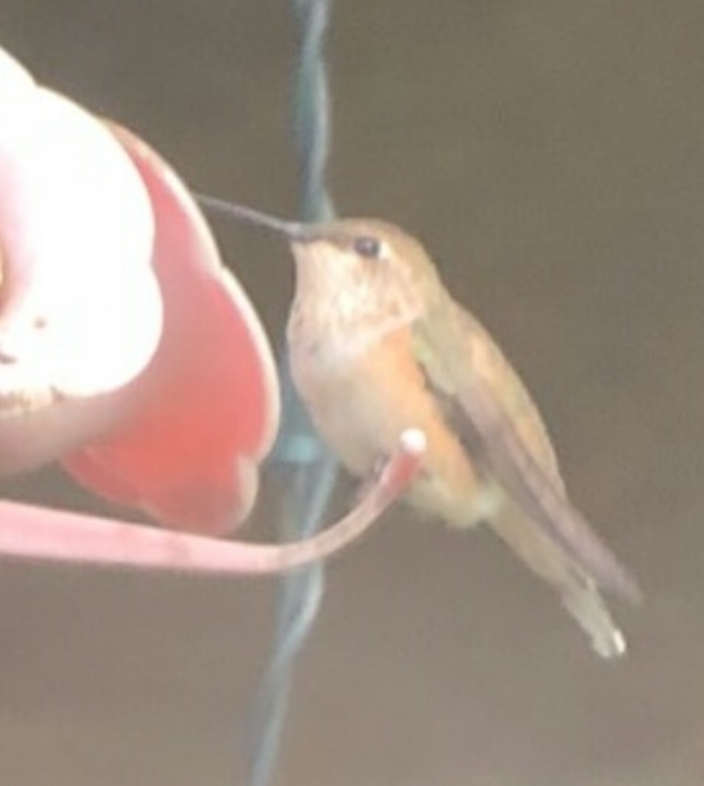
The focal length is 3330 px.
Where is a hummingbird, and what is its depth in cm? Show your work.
Location: (435, 390)
Opposite edges: (210, 198), (623, 652)
Size in pixels = √((623 - 210)² + (652 - 198)²) = 614 px
True size ≈ 8.2 cm
Depth = focal length · true size / size in pixels = 3330 · 8.2 / 614 = 44.5 cm
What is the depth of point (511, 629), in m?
0.46
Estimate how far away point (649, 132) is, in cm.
44.4
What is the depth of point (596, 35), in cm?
43.9
